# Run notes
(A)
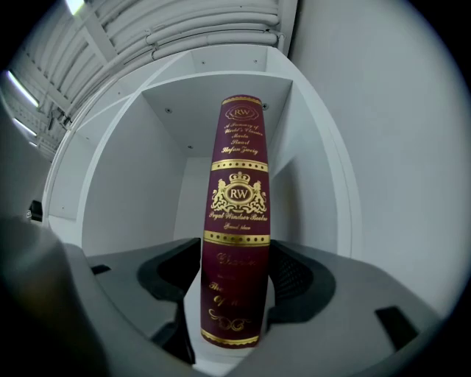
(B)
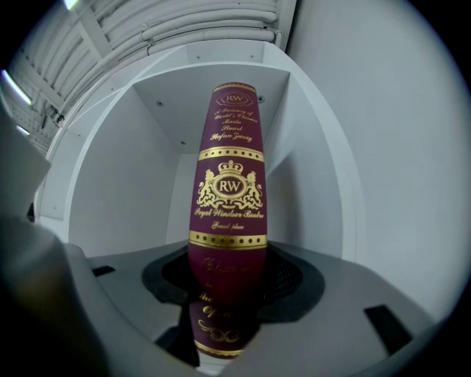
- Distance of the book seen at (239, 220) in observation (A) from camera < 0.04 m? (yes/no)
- no
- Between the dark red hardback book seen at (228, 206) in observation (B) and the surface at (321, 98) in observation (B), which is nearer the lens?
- the dark red hardback book seen at (228, 206) in observation (B)
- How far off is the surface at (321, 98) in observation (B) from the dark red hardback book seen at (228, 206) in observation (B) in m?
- About 0.153 m.
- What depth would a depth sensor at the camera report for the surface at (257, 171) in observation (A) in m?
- Depth: 0.079 m.
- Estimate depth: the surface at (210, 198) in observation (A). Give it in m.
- Roughly 0.077 m.
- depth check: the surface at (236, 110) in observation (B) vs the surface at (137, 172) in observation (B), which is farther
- the surface at (137, 172) in observation (B)
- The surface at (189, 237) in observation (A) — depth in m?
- It's about 0.280 m away.
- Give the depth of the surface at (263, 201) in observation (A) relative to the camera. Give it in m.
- 0.073 m, roughly.
